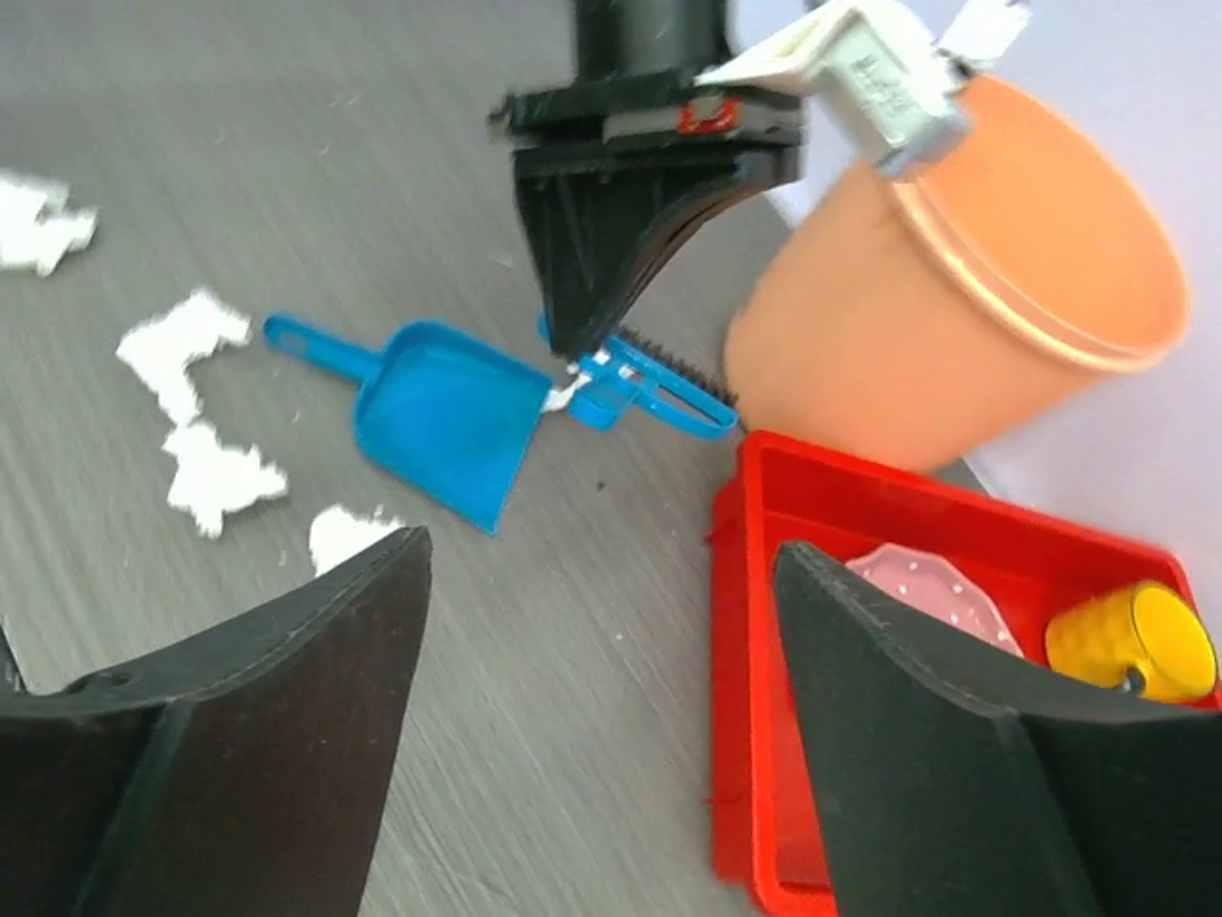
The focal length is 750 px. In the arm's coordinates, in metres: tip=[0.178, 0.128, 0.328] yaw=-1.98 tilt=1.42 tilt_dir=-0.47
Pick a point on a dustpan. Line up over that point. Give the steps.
Dustpan: pixel (451, 411)
Where the gripper would land: (395, 769)
Gap right in the image ≈ 0.002 m
Gap up in the image ≈ 0.227 m
Image right, in the arm's axes = (cos(yaw), sin(yaw)) = (cos(-1.98), sin(-1.98)) = (-0.398, -0.917)
Image up, in the arm's axes = (-sin(yaw), cos(yaw)) = (0.917, -0.398)
Move = gap right * image right + gap up * image up = 0.002 * (-0.398, -0.917) + 0.227 * (0.917, -0.398) = (0.207, -0.092) m
Target = tip + move = (0.178, 0.128) + (0.207, -0.092) = (0.385, 0.036) m
Length of the move = sqrt(0.207^2 + (-0.092)^2) = 0.227 m
Lined up before the move (within 0.02 m)? 0.227 >= 0.02, so no
